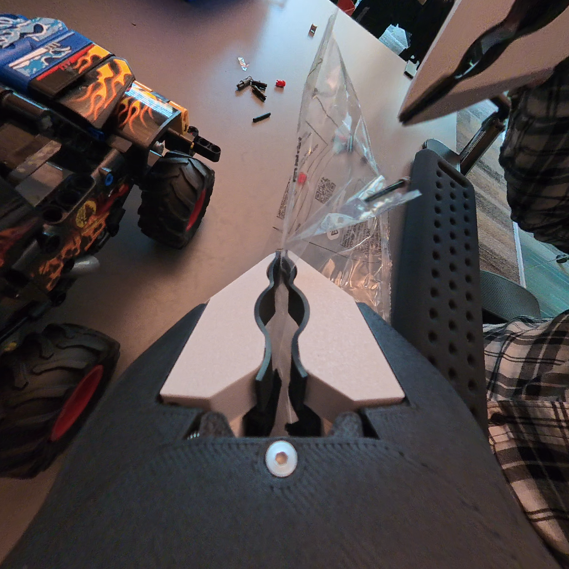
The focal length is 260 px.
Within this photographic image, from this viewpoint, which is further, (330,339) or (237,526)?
(330,339)

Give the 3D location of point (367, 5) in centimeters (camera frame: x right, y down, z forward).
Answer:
(40.5, -136.3, 123.0)

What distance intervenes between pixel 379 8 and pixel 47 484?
73.84 inches

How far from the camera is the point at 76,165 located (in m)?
0.09

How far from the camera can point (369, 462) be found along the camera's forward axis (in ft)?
0.16

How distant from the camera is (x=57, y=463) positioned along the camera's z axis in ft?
0.40

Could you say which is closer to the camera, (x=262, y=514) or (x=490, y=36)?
(x=262, y=514)

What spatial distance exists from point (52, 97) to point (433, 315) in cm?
27.1

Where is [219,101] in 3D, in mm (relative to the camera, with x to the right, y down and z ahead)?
(-61, -172, 238)

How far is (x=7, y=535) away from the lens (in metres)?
0.11

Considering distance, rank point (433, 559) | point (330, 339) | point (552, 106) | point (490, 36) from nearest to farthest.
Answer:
1. point (433, 559)
2. point (330, 339)
3. point (490, 36)
4. point (552, 106)

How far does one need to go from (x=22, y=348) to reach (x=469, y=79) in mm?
225

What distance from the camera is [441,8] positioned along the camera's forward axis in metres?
1.11

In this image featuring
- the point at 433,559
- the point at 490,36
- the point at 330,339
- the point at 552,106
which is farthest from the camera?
the point at 552,106

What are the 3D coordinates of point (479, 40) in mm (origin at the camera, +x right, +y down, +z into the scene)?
(90, -113, 117)

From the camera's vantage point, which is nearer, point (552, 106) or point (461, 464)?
point (461, 464)

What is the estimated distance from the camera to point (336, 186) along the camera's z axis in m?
0.13

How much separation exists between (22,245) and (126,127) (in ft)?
0.21

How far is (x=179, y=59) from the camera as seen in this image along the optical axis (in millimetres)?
237

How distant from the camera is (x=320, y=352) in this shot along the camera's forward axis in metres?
0.08

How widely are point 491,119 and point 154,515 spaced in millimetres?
549

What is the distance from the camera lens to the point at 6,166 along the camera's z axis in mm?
80

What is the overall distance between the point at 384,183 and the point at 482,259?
1833 mm
